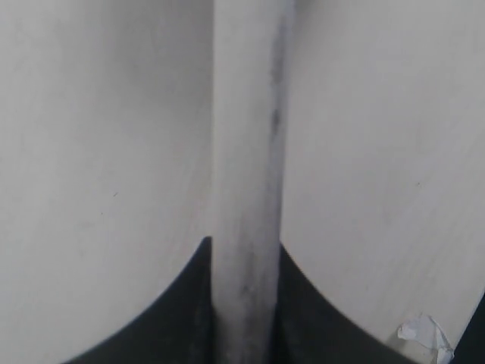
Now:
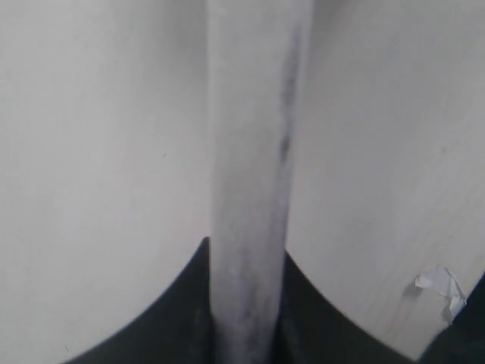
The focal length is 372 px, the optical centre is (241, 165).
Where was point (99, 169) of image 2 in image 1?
[41, 211]
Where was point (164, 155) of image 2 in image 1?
[116, 194]
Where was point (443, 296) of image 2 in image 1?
[429, 349]
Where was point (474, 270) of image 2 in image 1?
[459, 317]
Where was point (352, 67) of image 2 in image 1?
[318, 98]
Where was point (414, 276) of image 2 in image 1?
[396, 326]
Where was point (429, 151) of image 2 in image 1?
[403, 186]
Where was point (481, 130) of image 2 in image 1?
[455, 163]
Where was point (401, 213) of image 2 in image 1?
[378, 254]
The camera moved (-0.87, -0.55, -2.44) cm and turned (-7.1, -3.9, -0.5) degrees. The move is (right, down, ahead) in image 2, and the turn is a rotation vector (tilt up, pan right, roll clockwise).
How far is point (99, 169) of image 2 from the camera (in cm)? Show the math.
Match in image 1: (41, 211)
Lens distortion: small
Corrected for the turn = (41, 211) rotated by (7.1, 3.9, 0.5) degrees = (74, 162)
Disparity in x = 74 - 99 = -25 px
Pixels from centre = 74 - 241 = -167 px
Depth = (focal length * move right - pixels from centre * move ahead) / disparity = (372 * (-0.87) - (-167) * (-2.44)) / (-25) = (-323.64 - 407.48) / (-25) = -731.12 / (-25) = 29.2 cm
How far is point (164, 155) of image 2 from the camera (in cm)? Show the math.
Match in image 1: (116, 194)
Lens distortion: small
Corrected for the turn = (116, 194) rotated by (7.1, 3.9, 0.5) degrees = (144, 147)
Disparity in x = 144 - 164 = -20 px
Pixels from centre = 144 - 241 = -97 px
Depth = (focal length * move right - pixels from centre * move ahead) / disparity = (372 * (-0.87) - (-97) * (-2.44)) / (-20) = (-323.64 - 236.68) / (-20) = -560.32 / (-20) = 28.0 cm
